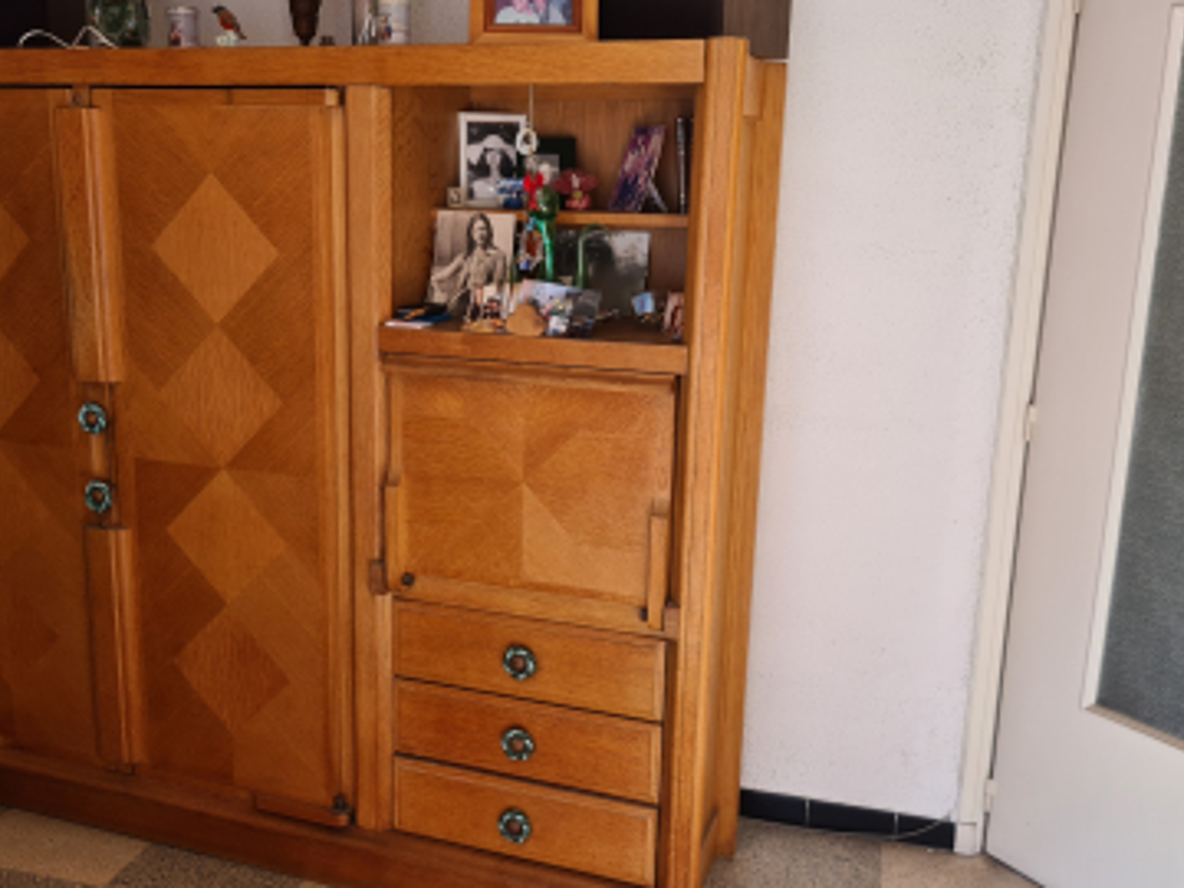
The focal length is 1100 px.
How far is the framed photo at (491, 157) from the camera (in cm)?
238.1
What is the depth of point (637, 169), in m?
2.311
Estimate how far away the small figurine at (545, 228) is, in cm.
224.4
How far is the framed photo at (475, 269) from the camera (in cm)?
232.0
